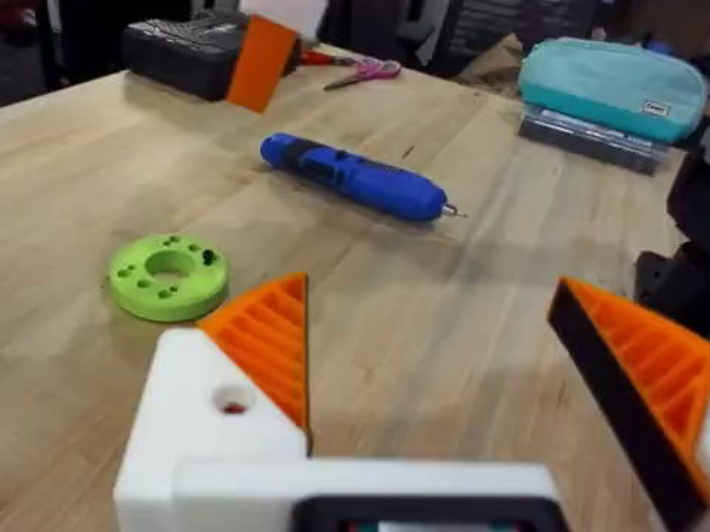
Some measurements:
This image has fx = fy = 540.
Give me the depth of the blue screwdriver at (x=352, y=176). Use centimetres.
54.0
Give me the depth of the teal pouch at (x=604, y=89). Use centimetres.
74.0
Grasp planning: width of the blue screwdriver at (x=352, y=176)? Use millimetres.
44
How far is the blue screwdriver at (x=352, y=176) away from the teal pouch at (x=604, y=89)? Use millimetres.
443
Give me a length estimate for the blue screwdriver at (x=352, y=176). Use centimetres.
21.8
